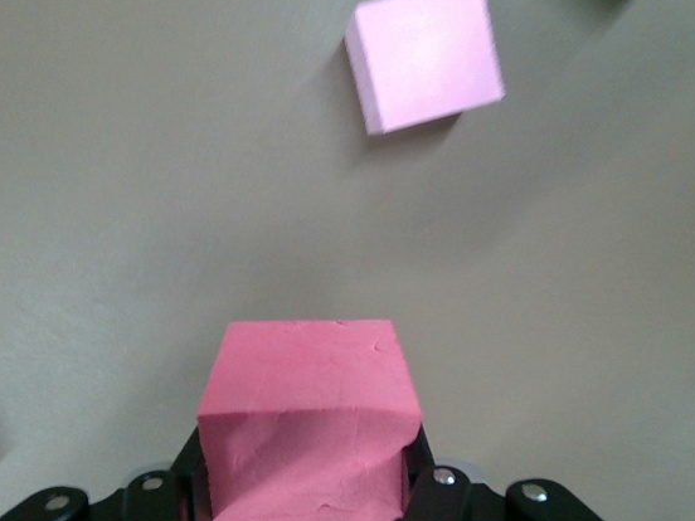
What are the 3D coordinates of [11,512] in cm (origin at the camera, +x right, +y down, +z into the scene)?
(-7.1, 5.4, 10.3)

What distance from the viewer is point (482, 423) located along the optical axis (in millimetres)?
356

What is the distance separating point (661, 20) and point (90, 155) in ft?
1.18

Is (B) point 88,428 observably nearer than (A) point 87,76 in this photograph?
No

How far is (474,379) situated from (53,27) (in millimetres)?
344

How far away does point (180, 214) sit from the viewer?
302mm

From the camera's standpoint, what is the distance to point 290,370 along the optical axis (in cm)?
14.7

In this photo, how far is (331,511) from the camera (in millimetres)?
136

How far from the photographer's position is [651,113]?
12.28 inches

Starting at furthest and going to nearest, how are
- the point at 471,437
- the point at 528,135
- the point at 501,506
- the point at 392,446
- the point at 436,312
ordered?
the point at 471,437
the point at 436,312
the point at 528,135
the point at 392,446
the point at 501,506

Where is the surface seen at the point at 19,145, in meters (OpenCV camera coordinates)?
(-0.195, -0.069, 0.285)

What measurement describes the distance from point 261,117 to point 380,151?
76 mm

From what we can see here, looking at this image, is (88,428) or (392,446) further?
(88,428)

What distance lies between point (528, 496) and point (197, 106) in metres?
0.27

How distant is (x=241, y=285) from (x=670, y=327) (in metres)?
0.31

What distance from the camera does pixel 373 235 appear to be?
12.43 inches

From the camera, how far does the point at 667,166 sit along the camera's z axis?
321mm

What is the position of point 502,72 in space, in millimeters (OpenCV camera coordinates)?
(96, -116, 298)

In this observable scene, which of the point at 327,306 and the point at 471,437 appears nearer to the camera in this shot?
the point at 327,306

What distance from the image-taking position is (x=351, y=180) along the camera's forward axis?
30.6 cm

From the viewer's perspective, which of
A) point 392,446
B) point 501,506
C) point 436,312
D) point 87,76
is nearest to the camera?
point 501,506

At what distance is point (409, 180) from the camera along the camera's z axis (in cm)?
30.9

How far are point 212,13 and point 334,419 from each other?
246 mm
